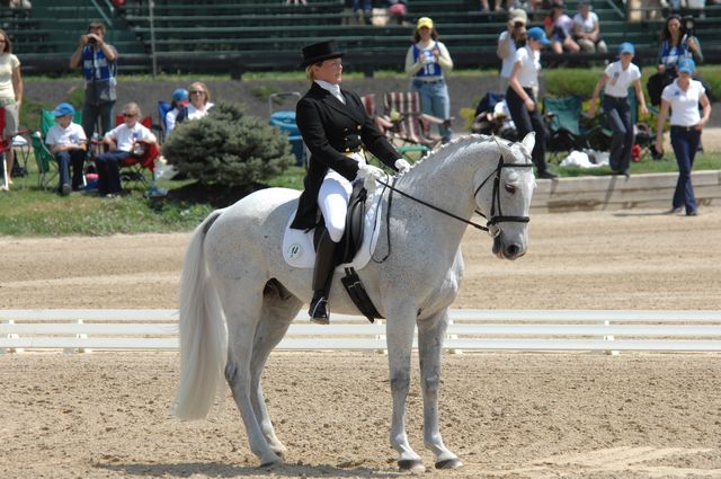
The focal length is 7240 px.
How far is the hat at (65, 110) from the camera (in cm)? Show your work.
Opposite edges: (53, 111), (75, 110)
Real size: about 23.4 cm
Size in pixels = sqrt((75 - 53)^2 + (111 - 110)^2) = 22 px
Depth = focal length * real size / size in pixels = 7240 * 23.4 / 22 = 7700.7 cm
